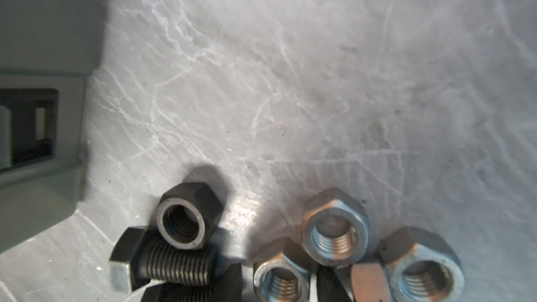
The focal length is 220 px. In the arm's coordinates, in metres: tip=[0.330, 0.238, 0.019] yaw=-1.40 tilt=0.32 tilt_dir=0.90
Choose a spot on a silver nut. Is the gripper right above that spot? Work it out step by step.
Silver nut: pixel (281, 285)
Spot straight below the gripper: (276, 274)
Offset right in the image: about 0.002 m
Offset up in the image: about -0.003 m
Image right, in the arm's axes = (cos(yaw), sin(yaw)) = (cos(-1.40), sin(-1.40)) = (0.170, -0.985)
Image up, in the arm's axes = (-sin(yaw), cos(yaw)) = (0.985, 0.170)
Move = offset right * image right + offset up * image up = 0.002 * (0.170, -0.985) + (-0.003) * (0.985, 0.170) = (-0.003, -0.002) m
Goal = tip + move = (0.330, 0.238) + (-0.003, -0.002) = (0.327, 0.236) m
Length of the move = sqrt((-0.003)^2 + (-0.002)^2) = 0.004 m
Lined up (within 0.02 m)? 0.004 < 0.02, so yes
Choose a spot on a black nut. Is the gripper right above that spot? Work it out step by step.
Black nut: pixel (183, 218)
Spot straight below the gripper: (276, 274)
Offset right in the image: about -0.044 m
Offset up in the image: about 0.021 m
Image right, in the arm's axes = (cos(yaw), sin(yaw)) = (cos(-1.40), sin(-1.40)) = (0.170, -0.985)
Image up, in the arm's axes = (-sin(yaw), cos(yaw)) = (0.985, 0.170)
Move = offset right * image right + offset up * image up = -0.044 * (0.170, -0.985) + 0.021 * (0.985, 0.170) = (0.013, 0.047) m
Goal = tip + move = (0.330, 0.238) + (0.013, 0.047) = (0.343, 0.285) m
Length of the move = sqrt(0.013^2 + 0.047^2) = 0.049 m
Lined up (within 0.02 m)? 0.049 >= 0.02, so no
